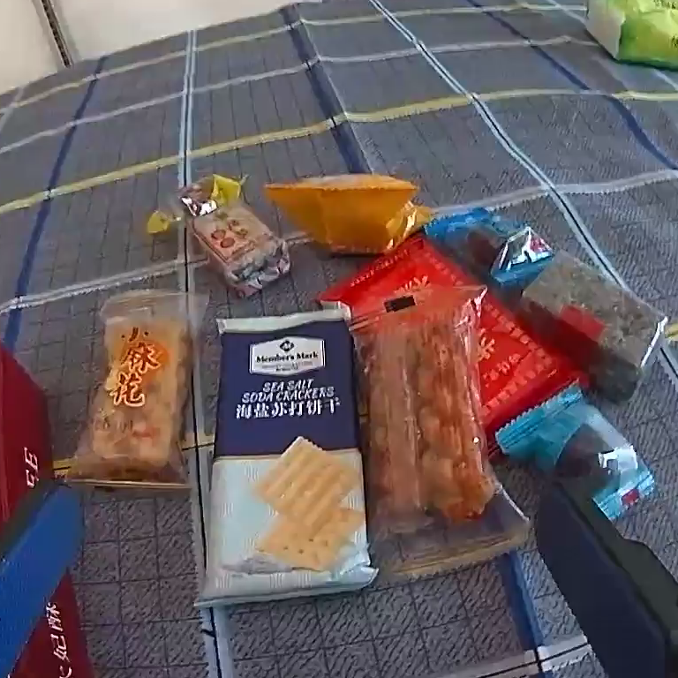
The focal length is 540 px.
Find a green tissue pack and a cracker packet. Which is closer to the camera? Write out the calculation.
Green tissue pack: at (643, 23), depth ~ 34.6 cm
Cracker packet: at (284, 513), depth ~ 16.7 cm
Depths: 16.7 < 34.6
Closer to the camera: cracker packet
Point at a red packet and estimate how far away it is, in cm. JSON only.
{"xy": [520, 373], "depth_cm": 18.9}
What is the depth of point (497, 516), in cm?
16.9
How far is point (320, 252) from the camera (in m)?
0.26
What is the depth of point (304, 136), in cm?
33.7
